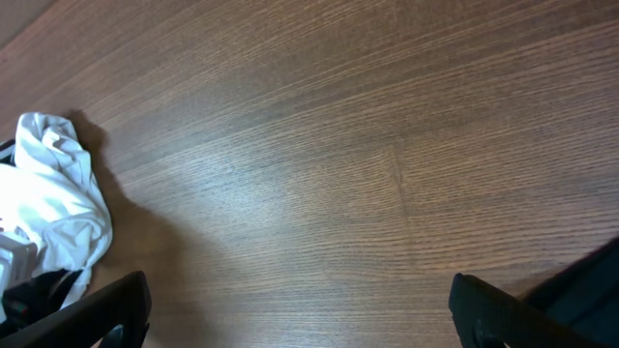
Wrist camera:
How far into the scene is the surface at x=302, y=299, counting from the camera?
(A) 7.4 inches
(B) 11.0 inches
(B) 11.0 inches
Which lies at the greater depth: the surface at x=418, y=78 or the surface at x=209, y=149?
(A) the surface at x=418, y=78
(B) the surface at x=209, y=149
(B) the surface at x=209, y=149
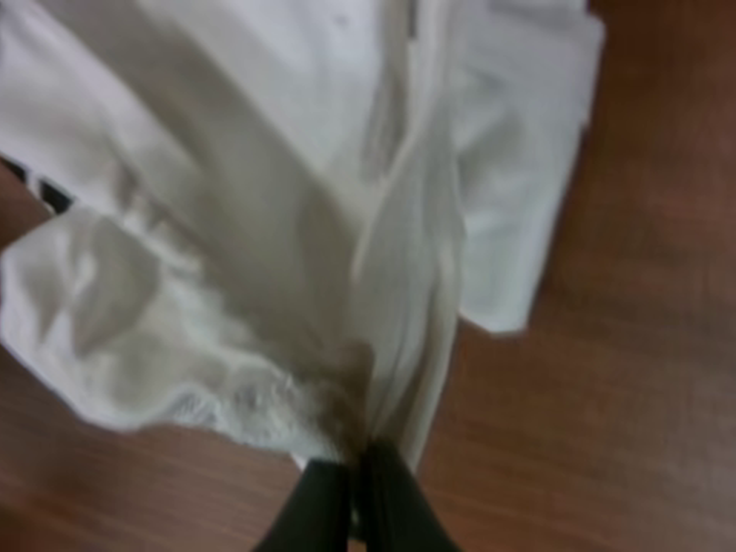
How far into the scene is the surface at x=687, y=514, counting from the camera?
(A) 2.4 inches
(B) 4.5 inches
(C) 8.4 inches
(C) 8.4 inches
Which lies at the greater depth: the surface at x=131, y=496 or the surface at x=643, y=144?
(A) the surface at x=131, y=496
(B) the surface at x=643, y=144
(A) the surface at x=131, y=496
